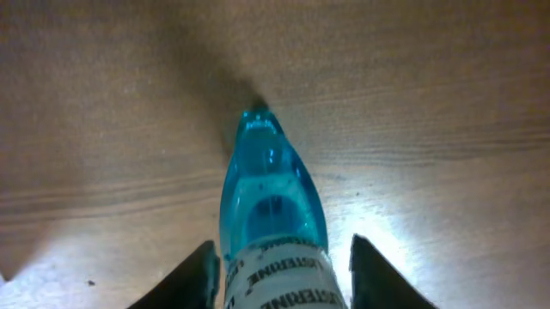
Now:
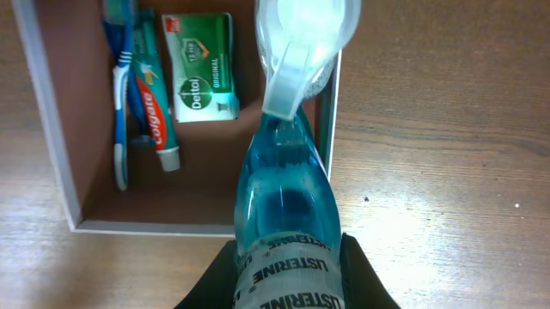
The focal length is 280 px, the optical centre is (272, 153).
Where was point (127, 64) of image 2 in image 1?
out of view
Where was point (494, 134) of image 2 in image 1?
[206, 177]
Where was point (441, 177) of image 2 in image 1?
[168, 240]
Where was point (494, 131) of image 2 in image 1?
[204, 175]
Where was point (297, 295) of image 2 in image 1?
on the gripper
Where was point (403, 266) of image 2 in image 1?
out of view
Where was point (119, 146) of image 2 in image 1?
out of view
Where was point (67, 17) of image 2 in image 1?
out of view
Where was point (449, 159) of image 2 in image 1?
[166, 218]
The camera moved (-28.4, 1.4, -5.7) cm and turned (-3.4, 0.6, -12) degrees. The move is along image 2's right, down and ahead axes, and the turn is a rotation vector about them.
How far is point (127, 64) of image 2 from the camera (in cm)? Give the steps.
Match in image 1: out of view, so can't triangulate
Estimated depth ≈ 23.9 cm
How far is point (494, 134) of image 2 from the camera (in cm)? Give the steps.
Match in image 1: (206, 177)
Lens distortion: small
Without the rotation = (206, 177) rotated by (3.4, -0.6, 12) degrees = (201, 146)
Parallax in x = 201 − 494 = -293 px
Pixels from centre = 201 − 272 = -71 px
Depth = (focal length × move right − pixels from centre × move ahead) ÷ parallax = (280 × (-28.4) − (-71) × (-5.7)) ÷ (-293) = (-7952 − 404.7) ÷ (-293) = -8356.7 ÷ (-293) = 28.5 cm
